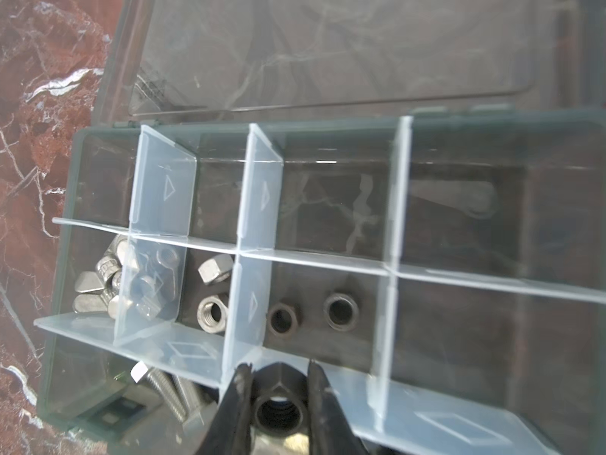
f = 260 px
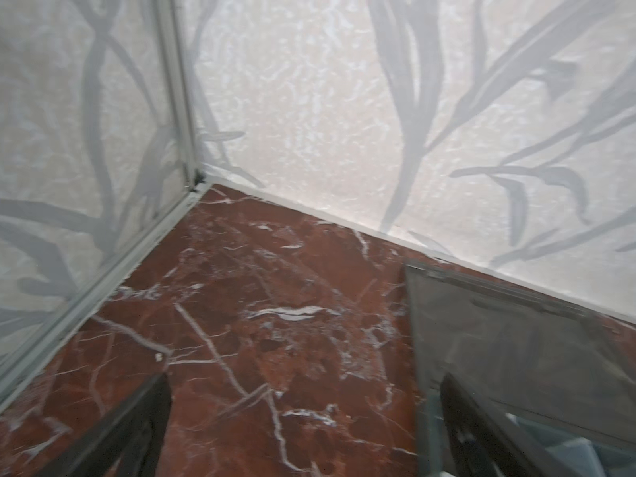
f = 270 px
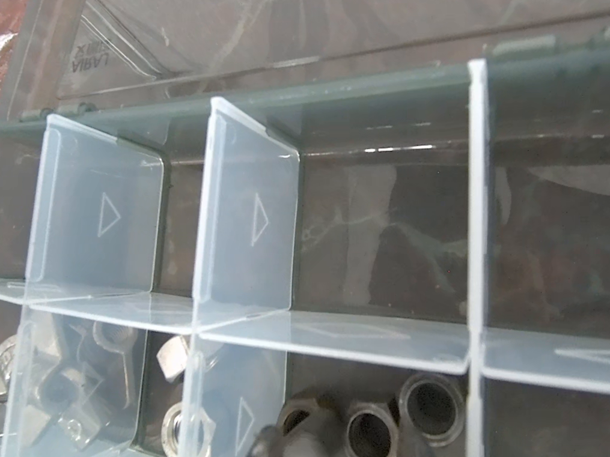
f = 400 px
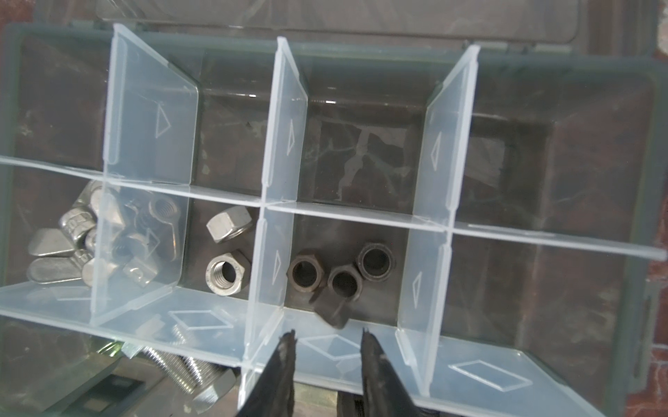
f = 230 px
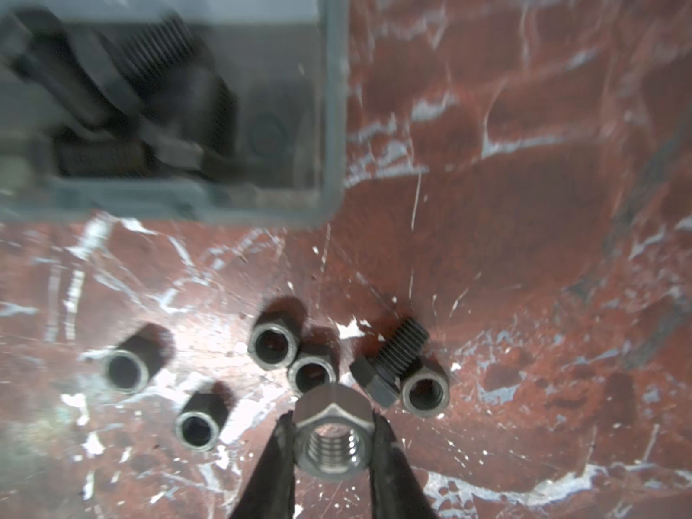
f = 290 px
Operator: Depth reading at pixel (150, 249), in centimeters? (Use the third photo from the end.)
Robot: About 19.4 cm.
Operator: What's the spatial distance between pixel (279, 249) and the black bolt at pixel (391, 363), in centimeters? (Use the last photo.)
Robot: About 6.6 cm.
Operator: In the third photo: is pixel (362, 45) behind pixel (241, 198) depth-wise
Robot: Yes.
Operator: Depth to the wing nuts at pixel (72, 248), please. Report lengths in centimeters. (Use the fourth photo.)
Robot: About 13.5 cm.
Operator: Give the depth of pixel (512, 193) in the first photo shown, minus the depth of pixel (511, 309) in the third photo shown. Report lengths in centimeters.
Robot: 2.6 cm.
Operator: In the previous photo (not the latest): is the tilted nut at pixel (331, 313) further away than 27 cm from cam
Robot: No.
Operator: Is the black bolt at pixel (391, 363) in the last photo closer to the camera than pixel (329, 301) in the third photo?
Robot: Yes.
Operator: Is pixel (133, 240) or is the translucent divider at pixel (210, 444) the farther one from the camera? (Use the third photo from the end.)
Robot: Pixel (133, 240).
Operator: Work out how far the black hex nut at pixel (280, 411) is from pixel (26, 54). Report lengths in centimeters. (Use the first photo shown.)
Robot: About 43.8 cm.
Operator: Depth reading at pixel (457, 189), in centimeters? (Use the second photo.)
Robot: About 43.8 cm.
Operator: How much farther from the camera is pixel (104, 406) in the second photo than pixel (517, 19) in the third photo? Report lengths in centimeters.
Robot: 11.7 cm.
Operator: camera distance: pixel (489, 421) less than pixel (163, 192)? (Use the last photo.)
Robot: No.
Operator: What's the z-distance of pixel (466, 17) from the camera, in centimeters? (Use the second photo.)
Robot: About 31.0 cm.
